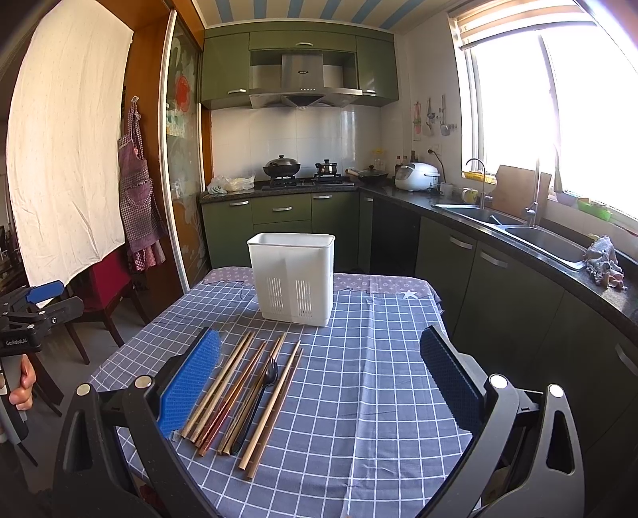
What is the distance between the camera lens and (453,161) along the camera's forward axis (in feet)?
4.735

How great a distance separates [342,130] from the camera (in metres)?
2.176

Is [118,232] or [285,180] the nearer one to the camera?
[118,232]

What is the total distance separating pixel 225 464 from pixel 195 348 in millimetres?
224

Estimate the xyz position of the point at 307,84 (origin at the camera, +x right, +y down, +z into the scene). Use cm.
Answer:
(-7.9, -151.5, 168.6)

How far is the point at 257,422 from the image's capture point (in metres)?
0.254

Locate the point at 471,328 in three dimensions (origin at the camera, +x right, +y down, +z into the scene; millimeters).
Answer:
(606, 256, 805)

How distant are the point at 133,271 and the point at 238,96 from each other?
154.0 cm

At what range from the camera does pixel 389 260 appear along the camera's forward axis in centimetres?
154.1

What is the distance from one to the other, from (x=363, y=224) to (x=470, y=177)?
0.929m

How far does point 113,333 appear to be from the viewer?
1005 mm

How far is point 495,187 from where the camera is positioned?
1073 mm

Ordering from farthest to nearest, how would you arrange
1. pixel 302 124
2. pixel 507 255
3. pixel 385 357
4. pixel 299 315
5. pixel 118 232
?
pixel 302 124 > pixel 118 232 > pixel 507 255 > pixel 299 315 > pixel 385 357

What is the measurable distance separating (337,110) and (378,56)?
2.346 feet

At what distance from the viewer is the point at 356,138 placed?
222.6 centimetres

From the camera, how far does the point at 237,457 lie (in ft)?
0.667

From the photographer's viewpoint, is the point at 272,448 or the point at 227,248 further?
the point at 227,248
